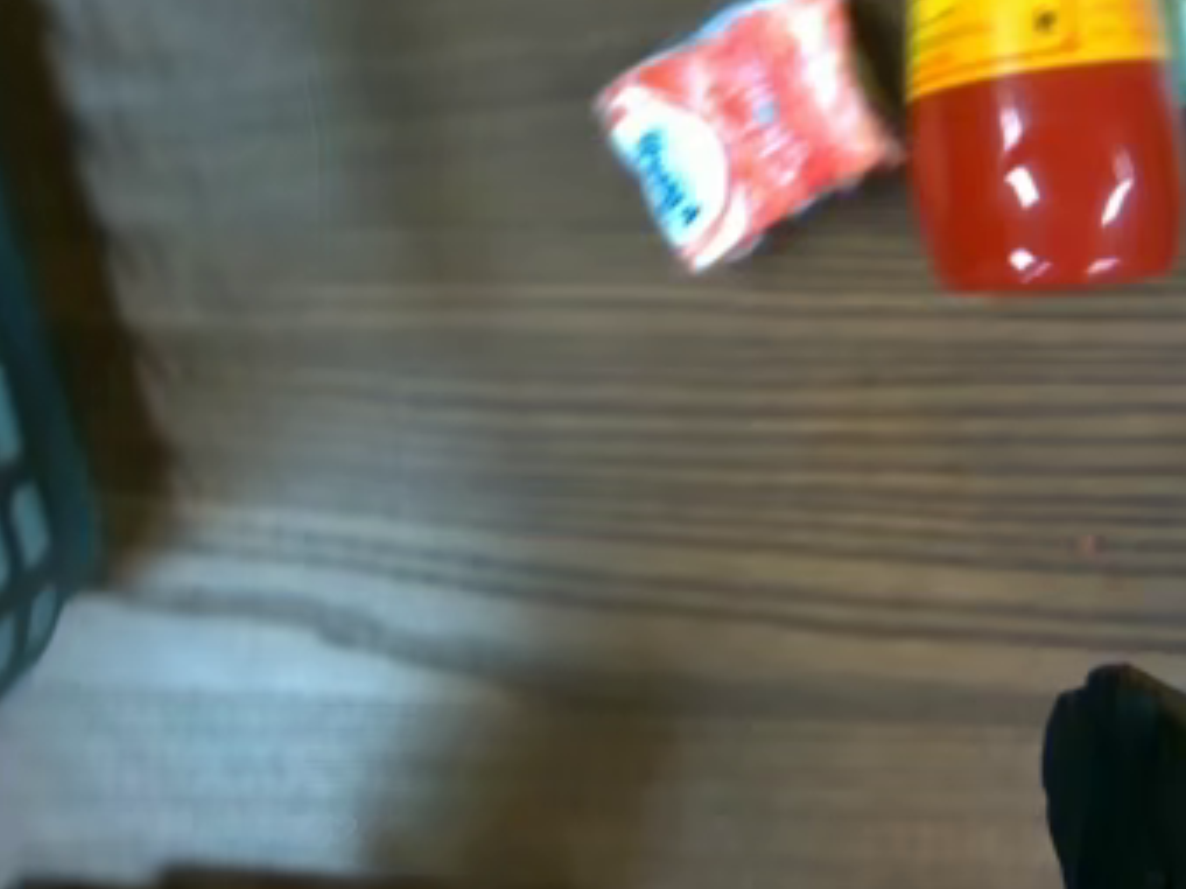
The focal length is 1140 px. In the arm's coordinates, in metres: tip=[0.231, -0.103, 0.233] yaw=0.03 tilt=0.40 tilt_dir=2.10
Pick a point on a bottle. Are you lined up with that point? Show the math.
Bottle: at (1044, 103)
Where the gripper would land: (696, 360)
Error right in the picture ≈ 0.081 m
Error up in the picture ≈ 0.070 m
Picture right, in the arm's axes = (cos(yaw), sin(yaw)) = (cos(0.03), sin(0.03)) = (1.000, 0.030)
Picture up, in the arm's axes = (-sin(yaw), cos(yaw)) = (-0.030, 1.000)
Move = error right × picture right + error up × picture up = 0.081 × (1.000, 0.030) + 0.070 × (-0.030, 1.000) = (0.079, 0.072) m
Goal = tip + move = (0.231, -0.103) + (0.079, 0.072) = (0.310, -0.031) m
Distance to move = √(0.079² + 0.072²) = 0.107 m
Lined up (within 0.02 m)? 0.107 ≥ 0.02, so no
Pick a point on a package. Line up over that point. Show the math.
Package: at (743, 117)
Where the gripper would land: (696, 360)
Error right in the picture ≈ 0.012 m
Error up in the picture ≈ 0.069 m
Picture right, in the arm's axes = (cos(yaw), sin(yaw)) = (cos(0.03), sin(0.03)) = (1.000, 0.030)
Picture up, in the arm's axes = (-sin(yaw), cos(yaw)) = (-0.030, 1.000)
Move = error right × picture right + error up × picture up = 0.012 × (1.000, 0.030) + 0.069 × (-0.030, 1.000) = (0.010, 0.069) m
Goal = tip + move = (0.231, -0.103) + (0.010, 0.069) = (0.241, -0.034) m
Distance to move = √(0.010² + 0.069²) = 0.070 m
Already lined up (within 0.02 m)? 0.070 ≥ 0.02, so no
